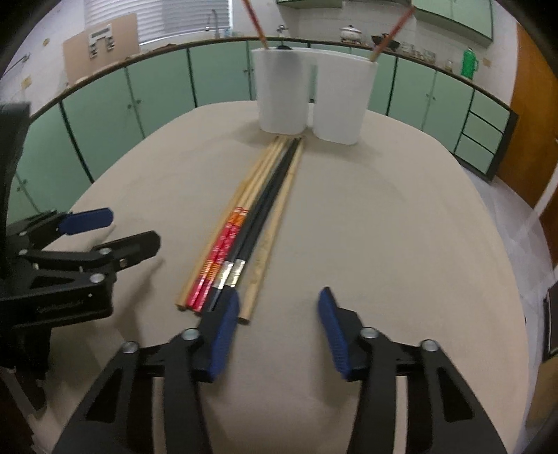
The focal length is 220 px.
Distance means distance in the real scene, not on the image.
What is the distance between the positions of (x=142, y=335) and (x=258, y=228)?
0.359ft

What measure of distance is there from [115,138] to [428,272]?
4.859 feet

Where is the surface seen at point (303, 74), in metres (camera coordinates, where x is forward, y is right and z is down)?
(0.190, 0.028, -0.185)

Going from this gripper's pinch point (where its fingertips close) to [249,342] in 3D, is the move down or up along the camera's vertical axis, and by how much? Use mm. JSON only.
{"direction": "down", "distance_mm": 20}

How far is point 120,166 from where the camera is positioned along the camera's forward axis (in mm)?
245

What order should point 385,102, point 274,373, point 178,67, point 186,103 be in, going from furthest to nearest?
point 385,102, point 186,103, point 178,67, point 274,373

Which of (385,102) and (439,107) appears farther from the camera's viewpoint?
(385,102)

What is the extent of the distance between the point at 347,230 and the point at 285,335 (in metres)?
0.089

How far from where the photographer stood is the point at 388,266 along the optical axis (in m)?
0.135

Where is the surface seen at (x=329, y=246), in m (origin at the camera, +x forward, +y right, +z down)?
(0.147, 0.035, 0.006)

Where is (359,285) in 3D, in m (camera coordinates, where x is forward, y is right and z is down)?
(0.126, 0.051, 0.030)

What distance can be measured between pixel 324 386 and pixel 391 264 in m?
0.093

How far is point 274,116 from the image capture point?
0.806 ft

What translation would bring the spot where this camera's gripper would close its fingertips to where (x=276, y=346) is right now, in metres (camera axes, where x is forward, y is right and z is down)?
(-0.025, -0.003, 0.022)

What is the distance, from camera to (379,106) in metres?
1.570

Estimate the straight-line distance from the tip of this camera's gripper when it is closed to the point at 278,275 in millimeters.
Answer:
14

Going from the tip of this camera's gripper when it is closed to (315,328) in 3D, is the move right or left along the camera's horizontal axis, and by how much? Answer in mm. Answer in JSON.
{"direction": "right", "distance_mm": 19}

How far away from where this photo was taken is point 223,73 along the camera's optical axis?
3.844ft

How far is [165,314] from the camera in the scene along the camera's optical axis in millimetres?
114

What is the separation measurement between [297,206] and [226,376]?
5.27 inches

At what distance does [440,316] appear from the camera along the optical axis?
0.350 ft

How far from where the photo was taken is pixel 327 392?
8.7 cm

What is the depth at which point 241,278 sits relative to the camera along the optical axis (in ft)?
0.430

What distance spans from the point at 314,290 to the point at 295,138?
0.202 m

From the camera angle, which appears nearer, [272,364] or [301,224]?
[272,364]

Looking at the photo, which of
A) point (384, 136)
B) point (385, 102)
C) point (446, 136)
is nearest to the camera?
point (384, 136)

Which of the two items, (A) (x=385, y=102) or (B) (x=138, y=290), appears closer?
(B) (x=138, y=290)
